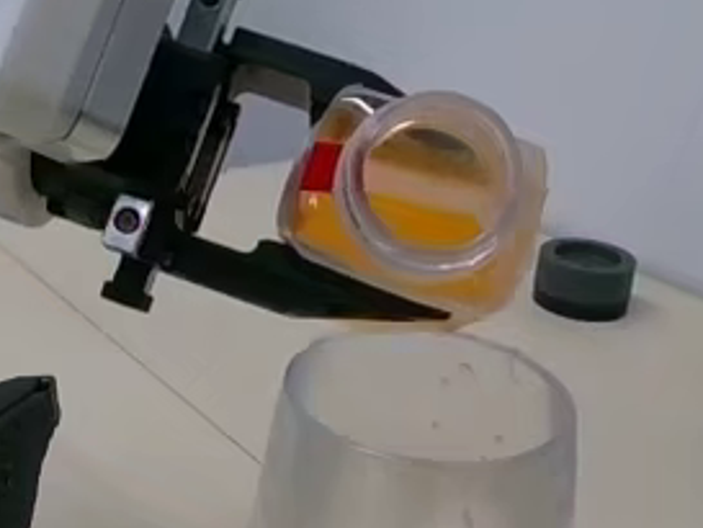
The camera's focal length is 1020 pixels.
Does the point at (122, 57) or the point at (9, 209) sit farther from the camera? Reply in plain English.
As for the point at (122, 57) and the point at (9, 209), the farther away is the point at (9, 209).
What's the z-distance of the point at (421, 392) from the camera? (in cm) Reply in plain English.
Relative to the camera, the point at (421, 392) sits at a depth of 22.3 centimeters.
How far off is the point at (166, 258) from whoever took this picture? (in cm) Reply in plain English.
From the viewpoint of this photo, the point at (166, 258) is 24.3 centimeters away.
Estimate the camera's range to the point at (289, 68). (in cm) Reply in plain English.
The picture puts the point at (289, 68) at a depth of 23.7 centimeters.
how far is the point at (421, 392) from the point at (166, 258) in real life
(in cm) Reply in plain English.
The point at (421, 392) lies at a distance from the point at (166, 258) of about 7.0 centimeters.
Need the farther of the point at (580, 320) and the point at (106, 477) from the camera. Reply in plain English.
Of the point at (580, 320) and the point at (106, 477), the one sitting further away is the point at (580, 320).
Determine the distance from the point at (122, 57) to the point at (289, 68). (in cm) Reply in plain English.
A straight line from the point at (122, 57) to the point at (289, 68) would be 4.1 centimeters long.
